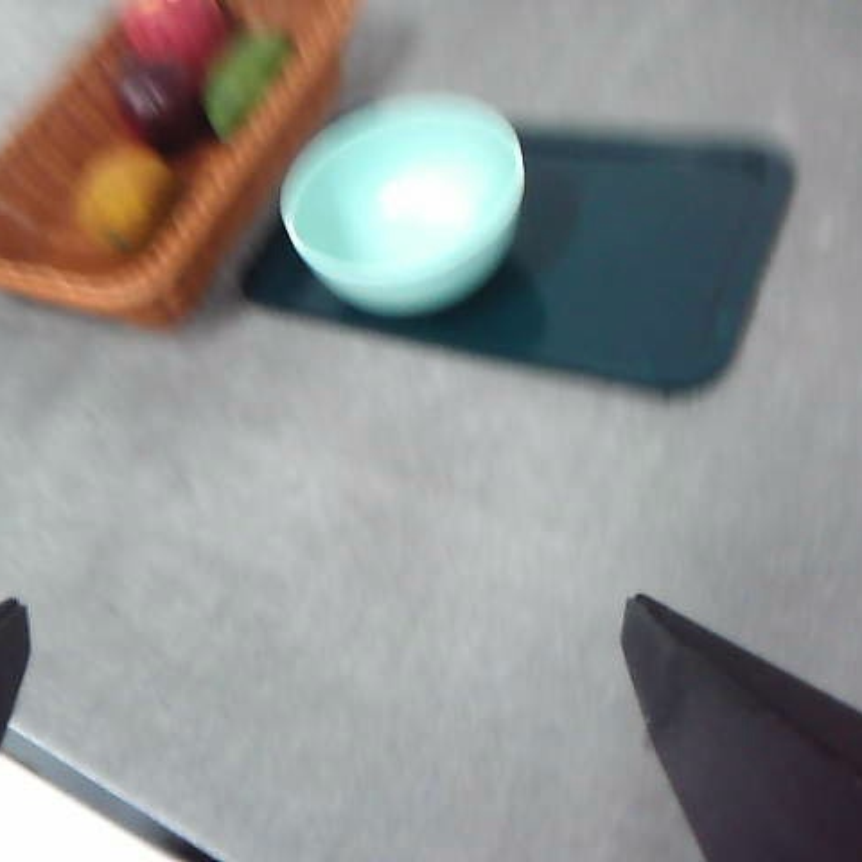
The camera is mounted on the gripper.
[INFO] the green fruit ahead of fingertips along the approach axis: 43.6 cm
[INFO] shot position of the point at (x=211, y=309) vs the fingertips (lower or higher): higher
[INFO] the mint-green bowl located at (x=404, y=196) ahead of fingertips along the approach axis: 35.9 cm
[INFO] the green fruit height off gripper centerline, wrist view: 9.5 cm up
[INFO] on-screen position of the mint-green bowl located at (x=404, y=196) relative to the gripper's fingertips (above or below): above
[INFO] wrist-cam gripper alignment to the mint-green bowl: 4.4 cm right, 3.0 cm up
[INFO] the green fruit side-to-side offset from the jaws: 4.9 cm left
